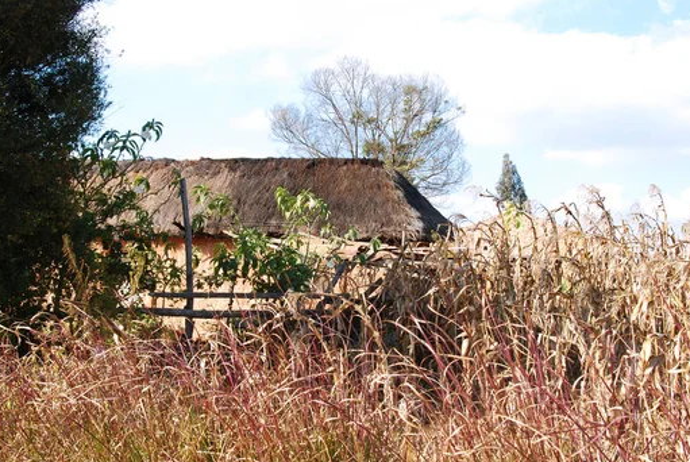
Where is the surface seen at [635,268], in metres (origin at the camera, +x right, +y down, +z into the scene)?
(1.79, 0.23, 5.39)

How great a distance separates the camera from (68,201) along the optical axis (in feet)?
22.2

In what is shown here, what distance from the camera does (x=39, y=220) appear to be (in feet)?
21.2

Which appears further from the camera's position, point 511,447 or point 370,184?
point 370,184

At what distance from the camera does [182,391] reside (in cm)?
396

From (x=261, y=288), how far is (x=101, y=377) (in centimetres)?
367

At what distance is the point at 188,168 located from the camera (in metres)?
15.5

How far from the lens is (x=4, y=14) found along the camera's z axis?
696cm

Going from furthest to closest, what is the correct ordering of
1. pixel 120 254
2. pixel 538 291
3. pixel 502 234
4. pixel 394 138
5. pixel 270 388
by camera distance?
pixel 394 138, pixel 120 254, pixel 502 234, pixel 538 291, pixel 270 388

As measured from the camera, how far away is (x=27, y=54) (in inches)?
284

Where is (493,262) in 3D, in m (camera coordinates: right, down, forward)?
(1.03, 0.22, 6.05)

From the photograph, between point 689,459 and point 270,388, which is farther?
point 270,388

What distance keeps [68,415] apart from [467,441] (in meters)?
1.73

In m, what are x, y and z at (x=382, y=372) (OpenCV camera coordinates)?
(0.16, 0.60, 3.74)

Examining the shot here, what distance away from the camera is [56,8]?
7.26 meters

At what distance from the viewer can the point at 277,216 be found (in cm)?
1369

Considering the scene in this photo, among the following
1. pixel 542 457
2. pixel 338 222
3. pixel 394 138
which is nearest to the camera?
pixel 542 457

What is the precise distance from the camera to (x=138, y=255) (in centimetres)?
719

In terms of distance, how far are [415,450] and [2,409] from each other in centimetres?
194

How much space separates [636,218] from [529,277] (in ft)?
3.59

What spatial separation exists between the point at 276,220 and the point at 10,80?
6666 millimetres

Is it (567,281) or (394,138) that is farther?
(394,138)

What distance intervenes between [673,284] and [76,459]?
2.90m
